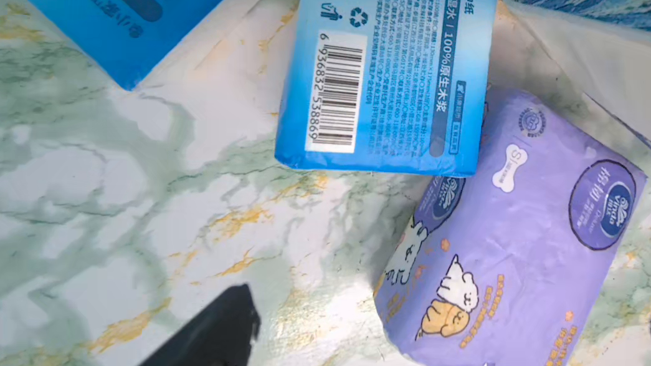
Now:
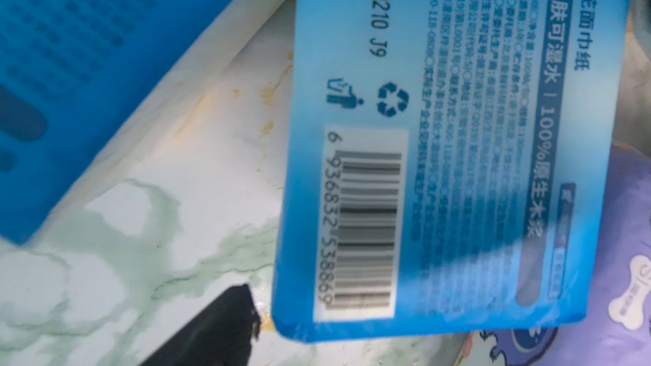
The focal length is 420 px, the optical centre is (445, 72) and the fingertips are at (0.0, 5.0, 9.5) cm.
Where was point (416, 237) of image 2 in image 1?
[369, 102]
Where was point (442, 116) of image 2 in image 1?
[386, 30]
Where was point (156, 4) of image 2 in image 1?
out of view
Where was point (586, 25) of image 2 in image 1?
out of view
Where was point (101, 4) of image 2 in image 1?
out of view
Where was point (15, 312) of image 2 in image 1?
[61, 193]
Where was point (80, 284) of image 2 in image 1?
[113, 175]
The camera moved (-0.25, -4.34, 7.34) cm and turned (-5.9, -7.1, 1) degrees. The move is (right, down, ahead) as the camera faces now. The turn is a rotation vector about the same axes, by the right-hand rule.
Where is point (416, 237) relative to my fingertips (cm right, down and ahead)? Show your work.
Match in image 1: (369, 102)
Lens distortion: small
Corrected for the turn = (369, 102) rotated by (5.9, 7.1, -1) degrees = (422, 59)
Disparity in y = 59 − 237 = -178 px
Pixels from centre = 59 − 72 = -13 px
Depth = (focal length × move down − pixels from centre × move ahead) ÷ disparity = (420 × (-4.34) − (-13) × 7.34) ÷ (-178) = (-1822.8 − (-95.42)) ÷ (-178) = -1727.38 ÷ (-178) = 9.7 cm
Right of the camera ≈ -0.7 cm
Down from the camera ≈ 3.6 cm
Offset = (right, down, depth) − fingertips = (-0.7, 3.6, 9.7) − (0.0, 5.0, 9.5) = (-0.7, -1.4, 0.2) cm
Is that point where the fingertips would close? maybe
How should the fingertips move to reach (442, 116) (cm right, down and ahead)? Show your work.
Match in image 1: (386, 30)
Lens distortion: small
Corrected for the turn = (386, 30) rotated by (5.9, 7.1, -1) degrees = (437, -13)
Disparity in y = -13 − 116 = -129 px
Pixels from centre = -13 − 72 = -85 px
Depth = (focal length × move down − pixels from centre × move ahead) ÷ disparity = (420 × (-4.34) − (-85) × 7.34) ÷ (-129) = (-1822.8 − (-623.9)) ÷ (-129) = -1198.9 ÷ (-129) = 9.3 cm
Right of the camera = (x − centre x) × depth ÷ focal length = (442 − 445) × 9.3 ÷ 420 = -0.1 cm
Down from the camera = (y − centre y) × depth ÷ focal length = (116 − 72) × 9.3 ÷ 420 = 1.0 cm
Offset = (right, down, depth) − fingertips = (-0.1, 1.0, 9.3) − (0.0, 5.0, 9.5) = (-0.1, -4.0, -0.2) cm
Is that point where the fingertips would close? no
